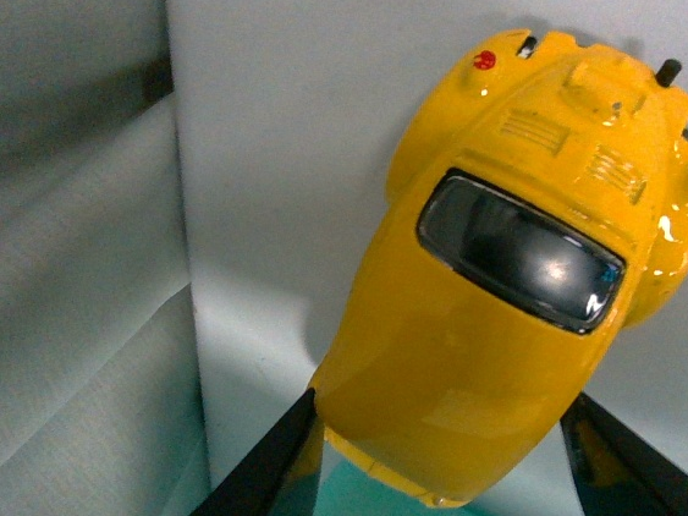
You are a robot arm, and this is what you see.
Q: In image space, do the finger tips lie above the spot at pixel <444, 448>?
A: Yes
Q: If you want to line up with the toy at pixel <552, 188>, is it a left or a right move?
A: Right
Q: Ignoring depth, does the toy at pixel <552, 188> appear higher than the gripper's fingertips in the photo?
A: Yes
